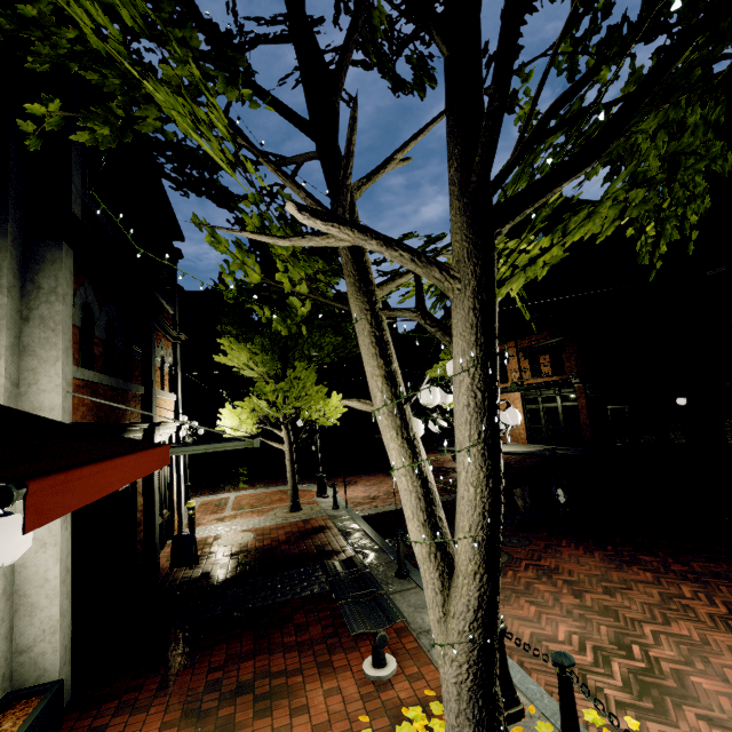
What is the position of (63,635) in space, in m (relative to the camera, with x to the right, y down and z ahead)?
(-3.75, 3.34, 4.54)

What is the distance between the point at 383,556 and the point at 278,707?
4.16 metres

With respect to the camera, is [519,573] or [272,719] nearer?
[272,719]

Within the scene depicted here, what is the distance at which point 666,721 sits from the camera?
3.67m

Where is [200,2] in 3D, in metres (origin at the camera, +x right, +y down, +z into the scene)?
(-36.04, -79.19, 79.81)

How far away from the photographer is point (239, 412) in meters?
12.9

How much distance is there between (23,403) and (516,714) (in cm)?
667

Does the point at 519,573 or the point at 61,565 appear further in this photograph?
the point at 519,573

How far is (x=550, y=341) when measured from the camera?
21.8 m

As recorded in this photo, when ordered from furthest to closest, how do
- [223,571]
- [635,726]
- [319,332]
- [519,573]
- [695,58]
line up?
[319,332] → [223,571] → [519,573] → [635,726] → [695,58]

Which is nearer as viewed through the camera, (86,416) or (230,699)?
(230,699)

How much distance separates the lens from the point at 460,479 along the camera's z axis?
280cm

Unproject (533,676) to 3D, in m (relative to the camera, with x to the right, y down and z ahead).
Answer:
(2.02, 3.74, 4.40)

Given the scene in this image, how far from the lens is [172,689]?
15.1 feet

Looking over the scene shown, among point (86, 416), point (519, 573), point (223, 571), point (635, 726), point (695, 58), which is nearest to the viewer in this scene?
point (695, 58)

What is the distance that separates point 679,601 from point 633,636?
1.42m

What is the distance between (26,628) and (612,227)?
705 cm

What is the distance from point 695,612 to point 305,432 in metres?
10.3

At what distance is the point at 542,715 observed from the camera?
3.70 metres

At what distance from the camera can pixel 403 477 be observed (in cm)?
323

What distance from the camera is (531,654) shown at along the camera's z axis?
15.7 feet

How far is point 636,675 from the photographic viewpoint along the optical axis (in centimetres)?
428

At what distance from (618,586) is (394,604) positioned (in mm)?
4147
